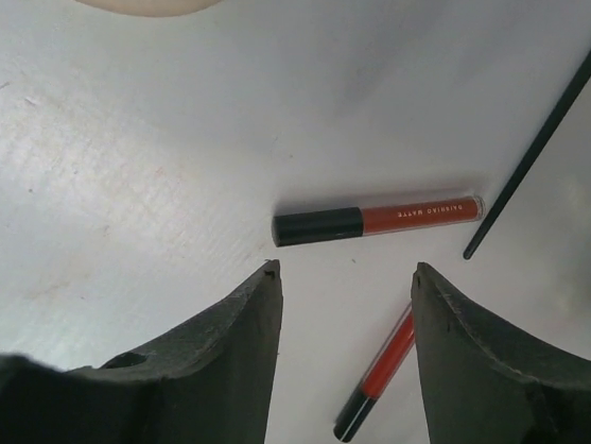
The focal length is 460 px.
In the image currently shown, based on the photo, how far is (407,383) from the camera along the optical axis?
28.8cm

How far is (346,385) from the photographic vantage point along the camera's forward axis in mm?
271

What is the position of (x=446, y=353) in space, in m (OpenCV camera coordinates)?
(0.032, 0.028, 0.093)

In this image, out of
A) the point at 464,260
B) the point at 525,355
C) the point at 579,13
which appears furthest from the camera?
the point at 464,260

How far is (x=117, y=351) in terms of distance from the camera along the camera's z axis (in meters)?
0.22

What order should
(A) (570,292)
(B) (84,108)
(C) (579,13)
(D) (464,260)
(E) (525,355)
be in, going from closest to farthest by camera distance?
(E) (525,355) < (B) (84,108) < (C) (579,13) < (D) (464,260) < (A) (570,292)

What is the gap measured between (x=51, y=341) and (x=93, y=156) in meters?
0.09

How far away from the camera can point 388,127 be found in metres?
0.19

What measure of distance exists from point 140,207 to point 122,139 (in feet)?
0.09

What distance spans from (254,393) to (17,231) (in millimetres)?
121

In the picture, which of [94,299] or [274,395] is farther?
[274,395]

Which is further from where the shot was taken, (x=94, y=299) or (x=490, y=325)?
(x=94, y=299)

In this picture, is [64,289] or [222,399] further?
[64,289]

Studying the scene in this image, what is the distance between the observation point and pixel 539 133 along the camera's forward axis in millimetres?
213

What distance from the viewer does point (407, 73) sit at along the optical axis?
0.597ft

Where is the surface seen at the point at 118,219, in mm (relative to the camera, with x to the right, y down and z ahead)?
(-67, -1, 184)

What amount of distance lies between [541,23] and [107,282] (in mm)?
213

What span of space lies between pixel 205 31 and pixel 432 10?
0.282ft

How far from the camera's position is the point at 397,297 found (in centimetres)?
24.6

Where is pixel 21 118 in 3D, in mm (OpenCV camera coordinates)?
(-88, -34, 158)

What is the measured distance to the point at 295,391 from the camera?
0.26 m

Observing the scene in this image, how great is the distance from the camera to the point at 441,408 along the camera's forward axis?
0.10 meters

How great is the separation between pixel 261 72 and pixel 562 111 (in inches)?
5.80
